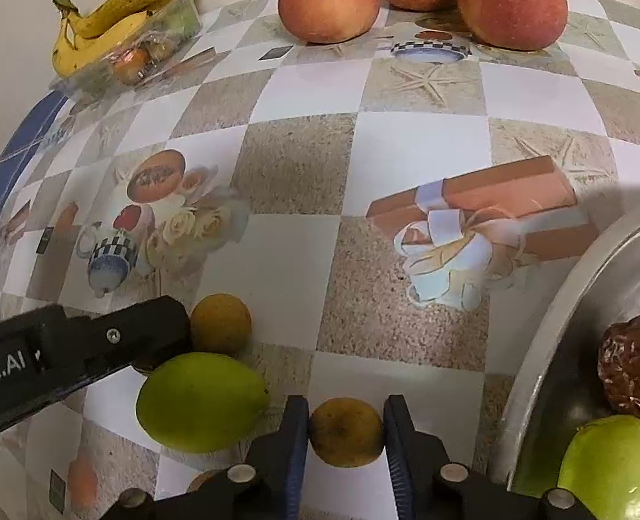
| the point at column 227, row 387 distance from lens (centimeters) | 11.4 |
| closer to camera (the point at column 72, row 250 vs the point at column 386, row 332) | point at column 386, row 332 |
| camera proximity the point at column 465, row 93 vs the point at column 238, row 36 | point at column 465, row 93 |
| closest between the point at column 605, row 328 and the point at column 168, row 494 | point at column 605, row 328 |
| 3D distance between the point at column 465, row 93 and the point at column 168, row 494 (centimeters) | 25.0 |
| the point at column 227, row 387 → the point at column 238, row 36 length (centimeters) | 31.7 |
